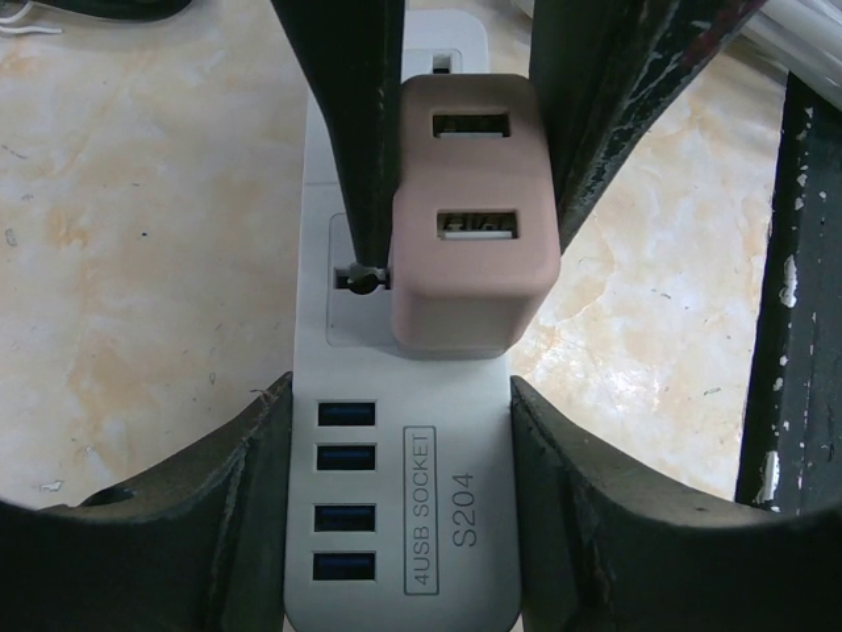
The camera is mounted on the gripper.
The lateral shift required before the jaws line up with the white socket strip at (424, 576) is 0.4 cm to the right.
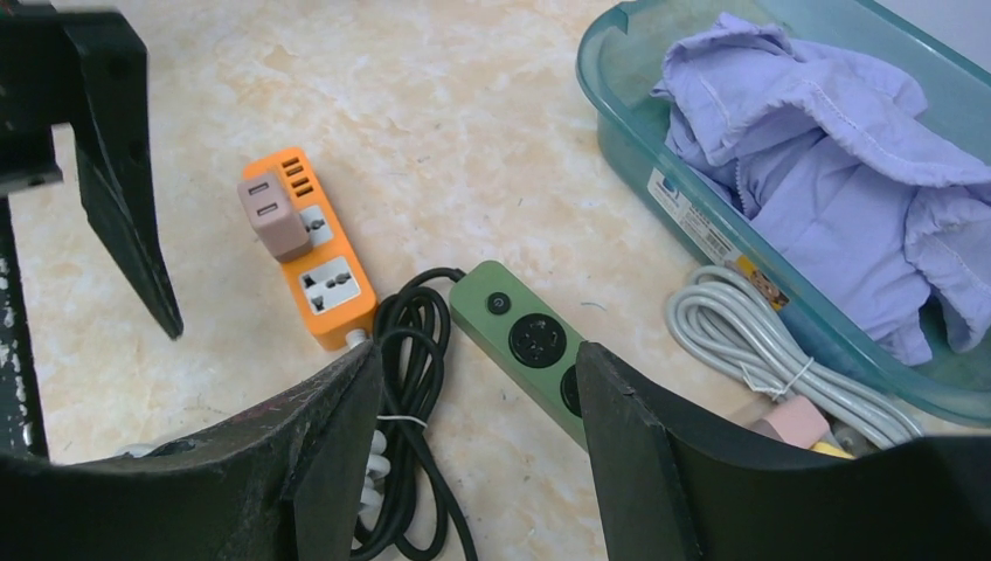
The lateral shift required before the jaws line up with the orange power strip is 12.2 cm to the left.
